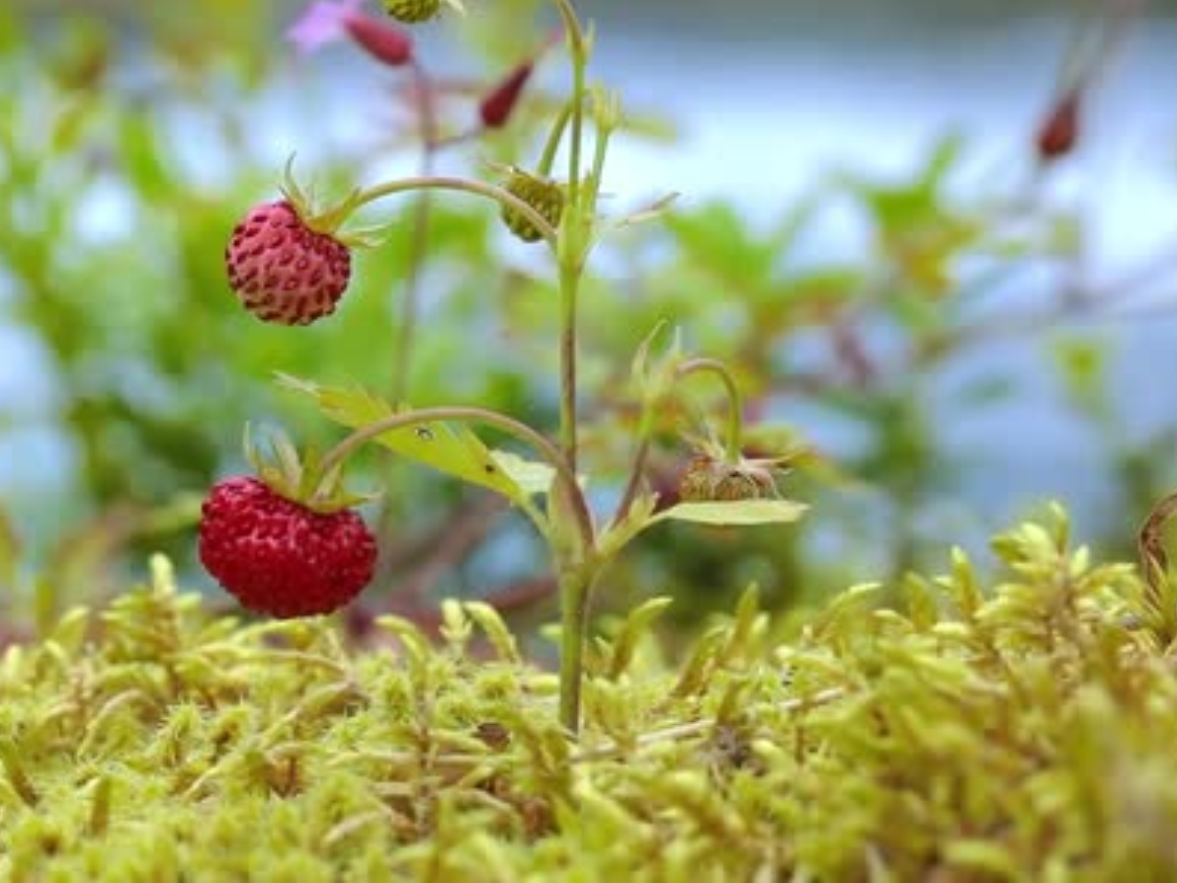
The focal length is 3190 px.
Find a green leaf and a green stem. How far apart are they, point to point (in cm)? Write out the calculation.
Green leaf: pixel (419, 440), depth: about 22.5 cm
Green stem: pixel (413, 262), depth: about 32.9 cm
Difference across the image: about 1.7 cm
Depth difference = 32.9 - 22.5 = 10.4 cm
Distance = sqrt(difference across the image^2 + depth difference^2) = sqrt(1.7^2 + 10.4^2) = 10.5 cm
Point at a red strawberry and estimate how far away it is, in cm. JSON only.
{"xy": [283, 549], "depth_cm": 22.3}
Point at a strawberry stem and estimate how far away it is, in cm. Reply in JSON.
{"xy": [496, 422], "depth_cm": 21.2}
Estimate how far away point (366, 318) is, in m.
0.44
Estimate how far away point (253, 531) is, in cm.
22.5
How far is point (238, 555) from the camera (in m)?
0.22
